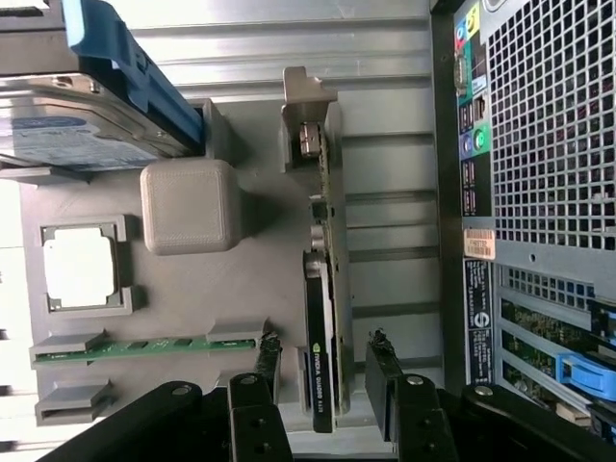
Along the camera's viewing axis, the gpu at pixel (318, 385) is 189mm out.
The camera sees the spot at (358, 150) at a depth of 263mm.
Measured from the camera, the spot at (106, 248) is 237mm away.
Of the spot at (35, 441) and the spot at (564, 69), the one in front from the camera's view is the spot at (564, 69).
The spot at (436, 258) lies at roughly 266mm from the camera.
